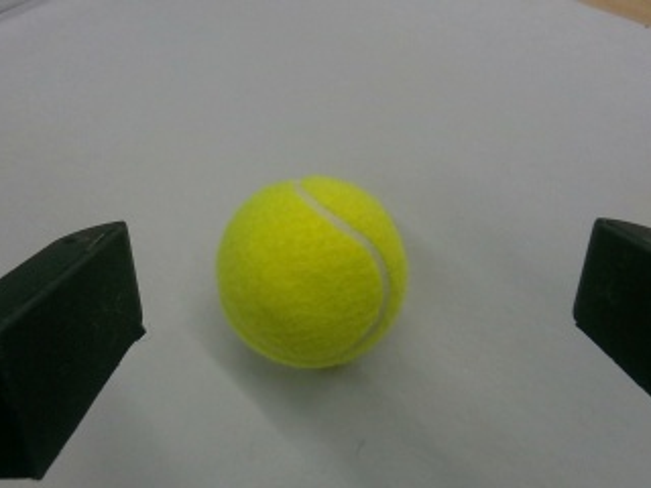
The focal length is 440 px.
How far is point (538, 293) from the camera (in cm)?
18.6
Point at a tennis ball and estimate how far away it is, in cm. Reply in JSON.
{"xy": [312, 259], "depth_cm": 12.8}
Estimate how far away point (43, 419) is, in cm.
6.2
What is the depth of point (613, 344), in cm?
8.1
